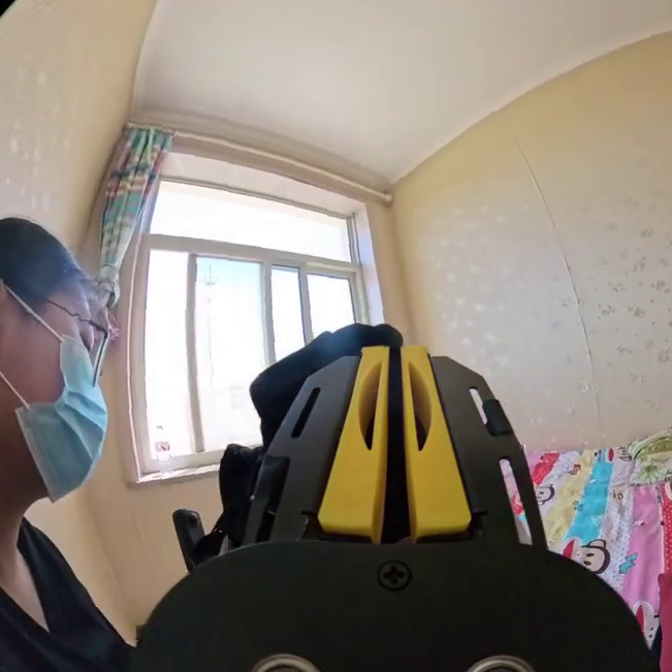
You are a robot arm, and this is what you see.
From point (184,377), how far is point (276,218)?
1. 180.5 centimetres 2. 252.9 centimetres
1
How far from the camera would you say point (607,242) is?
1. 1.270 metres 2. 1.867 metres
1
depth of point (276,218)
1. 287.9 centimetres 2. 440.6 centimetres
1
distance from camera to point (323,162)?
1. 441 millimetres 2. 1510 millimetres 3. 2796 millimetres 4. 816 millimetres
3
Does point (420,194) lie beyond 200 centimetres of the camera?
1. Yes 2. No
1
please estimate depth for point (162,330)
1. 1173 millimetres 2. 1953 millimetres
2
